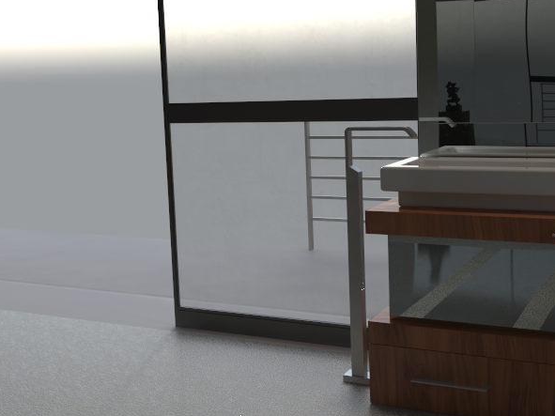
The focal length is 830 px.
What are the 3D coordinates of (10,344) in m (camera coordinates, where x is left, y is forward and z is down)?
(1.24, 3.91, 0.63)

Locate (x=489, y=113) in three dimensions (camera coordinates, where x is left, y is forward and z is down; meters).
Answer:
(-0.80, 3.12, -0.36)

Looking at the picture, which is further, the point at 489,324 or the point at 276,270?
the point at 276,270

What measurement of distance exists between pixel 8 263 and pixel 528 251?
3.97 meters

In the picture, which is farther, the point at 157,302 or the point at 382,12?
the point at 382,12

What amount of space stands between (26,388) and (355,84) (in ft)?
11.5

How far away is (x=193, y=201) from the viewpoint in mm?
6673

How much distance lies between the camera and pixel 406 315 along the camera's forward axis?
298 centimetres

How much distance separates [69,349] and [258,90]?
10.3 ft

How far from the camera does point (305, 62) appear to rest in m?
6.17

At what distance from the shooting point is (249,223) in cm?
647

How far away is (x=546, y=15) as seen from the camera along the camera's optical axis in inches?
117

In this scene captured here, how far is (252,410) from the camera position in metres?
3.02

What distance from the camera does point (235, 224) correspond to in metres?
6.40

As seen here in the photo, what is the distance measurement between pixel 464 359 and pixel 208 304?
21.4ft

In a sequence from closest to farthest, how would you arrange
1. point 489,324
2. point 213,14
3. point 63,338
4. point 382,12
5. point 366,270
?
point 489,324
point 63,338
point 382,12
point 213,14
point 366,270

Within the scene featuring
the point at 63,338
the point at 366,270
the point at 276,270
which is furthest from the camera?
the point at 276,270

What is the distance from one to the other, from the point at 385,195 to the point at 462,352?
310 centimetres

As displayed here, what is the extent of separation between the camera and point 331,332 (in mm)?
3688

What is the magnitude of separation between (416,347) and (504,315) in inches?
12.9

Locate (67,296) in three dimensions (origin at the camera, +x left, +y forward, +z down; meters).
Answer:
(1.19, 4.75, 0.50)

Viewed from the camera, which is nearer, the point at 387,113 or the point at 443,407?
the point at 443,407

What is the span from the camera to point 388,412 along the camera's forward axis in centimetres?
295
